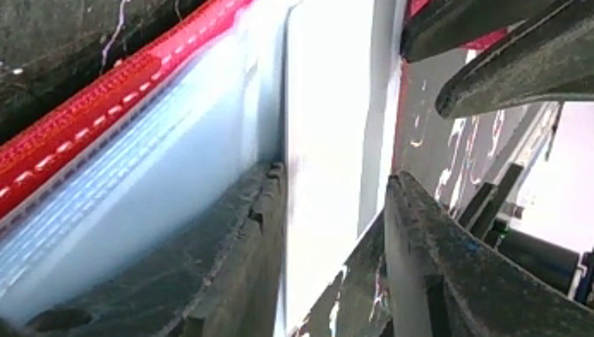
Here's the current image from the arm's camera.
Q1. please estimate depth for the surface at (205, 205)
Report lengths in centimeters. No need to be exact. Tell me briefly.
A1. Roughly 13 centimetres from the viewpoint.

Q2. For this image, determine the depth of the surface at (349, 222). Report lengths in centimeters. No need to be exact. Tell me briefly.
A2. Approximately 20 centimetres.

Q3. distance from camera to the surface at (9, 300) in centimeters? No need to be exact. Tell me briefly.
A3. It's 9 centimetres away.

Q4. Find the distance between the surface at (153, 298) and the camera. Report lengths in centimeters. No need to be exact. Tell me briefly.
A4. Depth: 8 centimetres.

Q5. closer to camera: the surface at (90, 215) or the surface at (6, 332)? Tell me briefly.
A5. The surface at (6, 332) is closest.

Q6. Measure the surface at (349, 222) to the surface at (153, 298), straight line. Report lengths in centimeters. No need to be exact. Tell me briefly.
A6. About 12 centimetres apart.

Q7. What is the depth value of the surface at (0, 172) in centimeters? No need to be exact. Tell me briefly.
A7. Roughly 9 centimetres.

